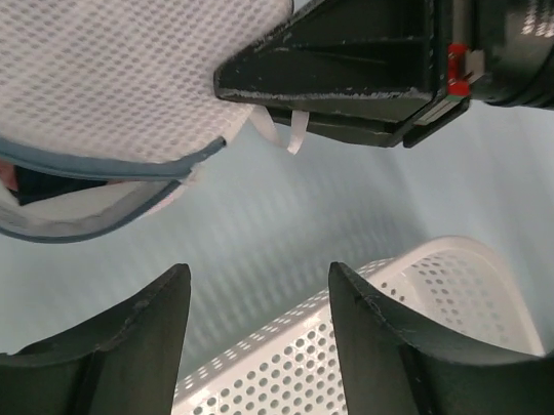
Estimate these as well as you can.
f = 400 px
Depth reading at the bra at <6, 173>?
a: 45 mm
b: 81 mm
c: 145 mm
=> c
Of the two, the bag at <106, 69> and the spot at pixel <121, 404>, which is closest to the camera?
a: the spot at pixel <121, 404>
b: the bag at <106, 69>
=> a
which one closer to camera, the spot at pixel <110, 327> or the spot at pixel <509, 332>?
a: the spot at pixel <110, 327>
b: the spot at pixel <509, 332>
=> a
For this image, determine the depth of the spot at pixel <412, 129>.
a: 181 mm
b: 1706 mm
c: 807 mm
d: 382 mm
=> a
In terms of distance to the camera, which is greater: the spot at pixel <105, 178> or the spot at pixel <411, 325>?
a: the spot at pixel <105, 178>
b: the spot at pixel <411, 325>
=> a
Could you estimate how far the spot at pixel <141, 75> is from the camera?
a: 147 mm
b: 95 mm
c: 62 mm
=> a
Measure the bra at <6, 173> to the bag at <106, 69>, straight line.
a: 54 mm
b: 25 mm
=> a
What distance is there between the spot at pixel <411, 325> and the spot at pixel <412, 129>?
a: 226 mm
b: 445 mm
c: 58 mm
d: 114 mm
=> d
